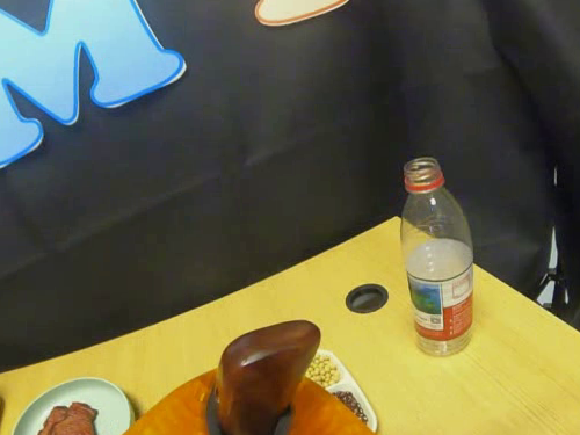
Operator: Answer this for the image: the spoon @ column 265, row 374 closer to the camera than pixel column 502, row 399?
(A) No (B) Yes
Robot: (B)
